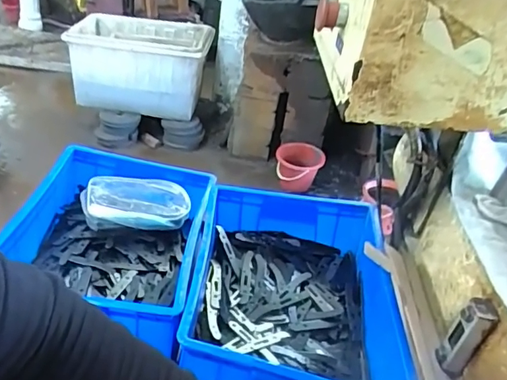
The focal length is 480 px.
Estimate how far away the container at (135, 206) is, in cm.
90.6
